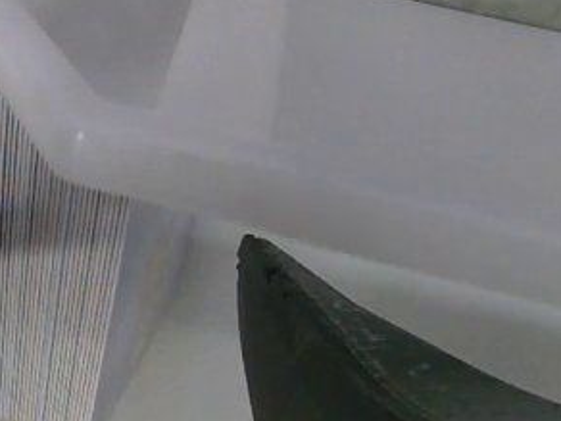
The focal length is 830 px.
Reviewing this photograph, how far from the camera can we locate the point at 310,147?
103 mm

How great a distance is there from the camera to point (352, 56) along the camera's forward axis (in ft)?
0.437

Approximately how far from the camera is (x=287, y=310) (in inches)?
4.51

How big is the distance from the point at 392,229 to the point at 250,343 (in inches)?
1.76

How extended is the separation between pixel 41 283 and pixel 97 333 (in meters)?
0.015

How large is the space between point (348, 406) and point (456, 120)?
0.049 meters

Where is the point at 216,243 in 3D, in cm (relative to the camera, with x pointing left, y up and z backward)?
(1.6, -0.8, -20.4)

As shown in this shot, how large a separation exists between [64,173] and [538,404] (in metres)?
0.055

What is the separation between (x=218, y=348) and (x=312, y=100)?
11.9 centimetres

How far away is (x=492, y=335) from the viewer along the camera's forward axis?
0.221 m

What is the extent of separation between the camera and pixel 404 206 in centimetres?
10.0

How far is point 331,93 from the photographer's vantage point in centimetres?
11.9

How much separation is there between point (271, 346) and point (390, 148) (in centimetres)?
3.4

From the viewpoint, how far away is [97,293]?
14.6 cm

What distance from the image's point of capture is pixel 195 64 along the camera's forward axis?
110mm

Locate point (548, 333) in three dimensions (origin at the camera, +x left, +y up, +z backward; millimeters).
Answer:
(-62, -29, -220)

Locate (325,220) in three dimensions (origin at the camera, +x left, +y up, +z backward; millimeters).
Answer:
(-5, -1, -101)

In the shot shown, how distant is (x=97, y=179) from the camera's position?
0.097 metres
